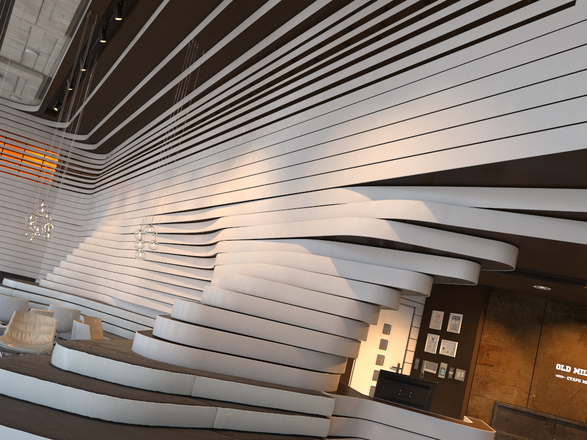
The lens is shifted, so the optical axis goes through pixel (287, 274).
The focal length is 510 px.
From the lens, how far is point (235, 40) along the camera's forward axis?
7.69m

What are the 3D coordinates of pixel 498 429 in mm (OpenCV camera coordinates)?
(2732, 2007, 6550)

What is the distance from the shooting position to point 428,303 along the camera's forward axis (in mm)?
7491

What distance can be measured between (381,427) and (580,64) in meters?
3.33

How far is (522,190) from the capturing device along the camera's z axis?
388 cm

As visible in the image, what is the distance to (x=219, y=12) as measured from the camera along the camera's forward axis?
7.36 meters

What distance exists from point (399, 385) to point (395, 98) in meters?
2.82

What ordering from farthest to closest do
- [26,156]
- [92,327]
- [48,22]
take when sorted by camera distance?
[26,156], [48,22], [92,327]

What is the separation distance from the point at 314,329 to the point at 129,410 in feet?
6.15

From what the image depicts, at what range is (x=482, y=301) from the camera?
22.1ft

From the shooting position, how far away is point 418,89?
14.4 ft

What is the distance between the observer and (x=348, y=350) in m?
4.74

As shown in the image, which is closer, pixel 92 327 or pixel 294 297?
pixel 294 297

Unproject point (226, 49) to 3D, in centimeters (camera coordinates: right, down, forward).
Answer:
(-97, -357, 801)

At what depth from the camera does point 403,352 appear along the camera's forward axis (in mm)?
7372

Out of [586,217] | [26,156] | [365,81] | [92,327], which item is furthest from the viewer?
[26,156]

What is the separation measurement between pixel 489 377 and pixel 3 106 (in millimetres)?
16091

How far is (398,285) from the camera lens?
14.9 feet

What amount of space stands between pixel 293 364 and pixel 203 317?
91 cm

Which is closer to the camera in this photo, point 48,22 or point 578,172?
point 578,172

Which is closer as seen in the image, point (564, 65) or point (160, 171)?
point (564, 65)

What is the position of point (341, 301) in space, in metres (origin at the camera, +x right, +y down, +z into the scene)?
(0.50, 0.25, 4.68)

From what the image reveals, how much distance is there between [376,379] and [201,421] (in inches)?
156
